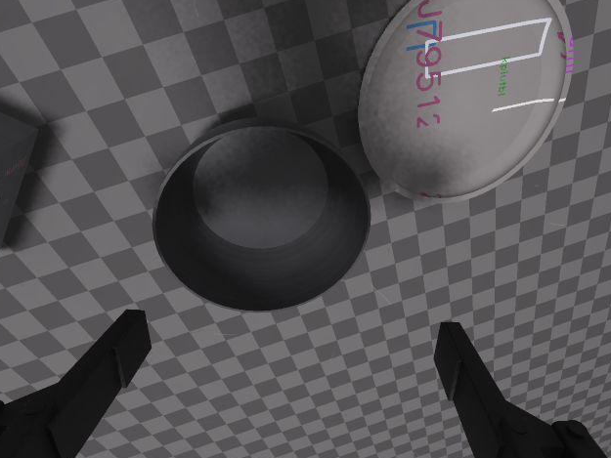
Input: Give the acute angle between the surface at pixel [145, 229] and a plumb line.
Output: approximately 90 deg
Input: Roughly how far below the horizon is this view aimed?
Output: approximately 58 deg
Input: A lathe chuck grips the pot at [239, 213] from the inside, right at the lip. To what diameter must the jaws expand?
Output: approximately 4.1 inches
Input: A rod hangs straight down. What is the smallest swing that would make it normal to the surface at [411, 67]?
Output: approximately 0 deg
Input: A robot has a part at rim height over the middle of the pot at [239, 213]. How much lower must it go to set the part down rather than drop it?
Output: approximately 1.8 inches
